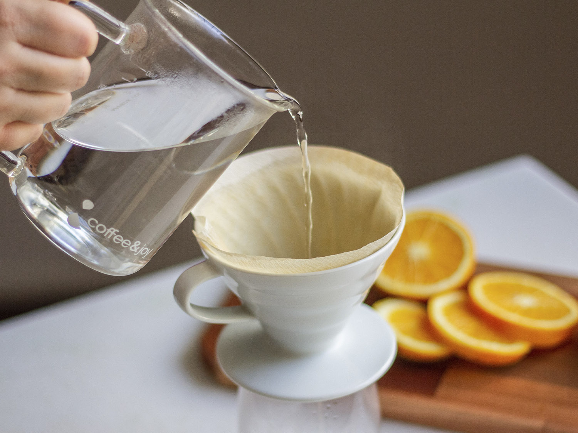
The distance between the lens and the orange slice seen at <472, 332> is 58 centimetres.
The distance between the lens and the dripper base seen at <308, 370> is 45 centimetres.
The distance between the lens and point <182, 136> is 39 centimetres.
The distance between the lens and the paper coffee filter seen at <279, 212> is 50 centimetres.
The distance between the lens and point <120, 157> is 40 centimetres.
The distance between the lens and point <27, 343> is 64 centimetres.
